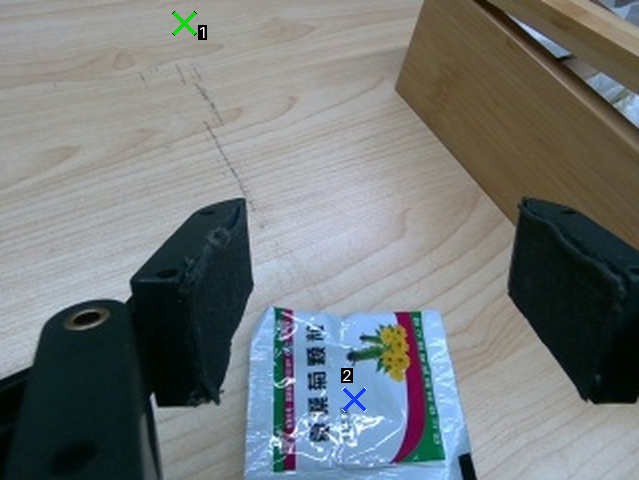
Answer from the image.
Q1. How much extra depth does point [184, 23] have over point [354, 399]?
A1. About 12cm further away.

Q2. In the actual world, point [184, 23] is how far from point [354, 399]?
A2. roughly 25cm

